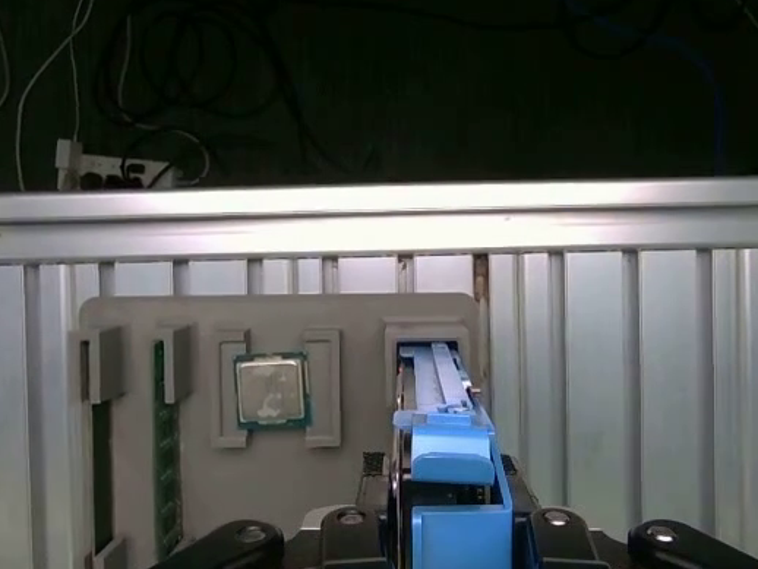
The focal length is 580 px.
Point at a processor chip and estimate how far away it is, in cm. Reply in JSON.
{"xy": [274, 389], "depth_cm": 28.7}
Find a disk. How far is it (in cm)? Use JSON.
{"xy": [438, 401], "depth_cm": 17.7}
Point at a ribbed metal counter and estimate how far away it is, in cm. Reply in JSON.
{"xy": [673, 364], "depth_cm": 31.0}
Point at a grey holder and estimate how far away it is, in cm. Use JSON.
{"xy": [133, 323], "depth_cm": 29.8}
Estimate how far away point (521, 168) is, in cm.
115.0
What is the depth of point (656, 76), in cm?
115.3
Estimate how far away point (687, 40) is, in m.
1.15
